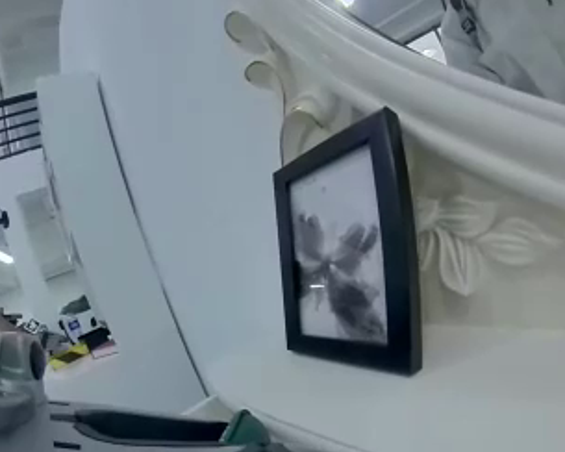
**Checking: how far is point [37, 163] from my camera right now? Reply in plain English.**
Point [37, 163] sits 105.4 inches from the camera.

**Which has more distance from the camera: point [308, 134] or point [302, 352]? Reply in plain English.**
Of point [302, 352] and point [308, 134], the one farther from the camera is point [308, 134].

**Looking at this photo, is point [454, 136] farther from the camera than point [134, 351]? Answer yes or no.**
no

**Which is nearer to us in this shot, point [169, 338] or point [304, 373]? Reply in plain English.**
Between point [169, 338] and point [304, 373], the lens is nearest to point [304, 373].

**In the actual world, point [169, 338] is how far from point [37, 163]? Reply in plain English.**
The 3D distance between point [169, 338] and point [37, 163] comes to 122.8 inches.

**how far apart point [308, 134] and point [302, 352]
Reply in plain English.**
A straight line from point [308, 134] to point [302, 352] would be 7.3 inches long.

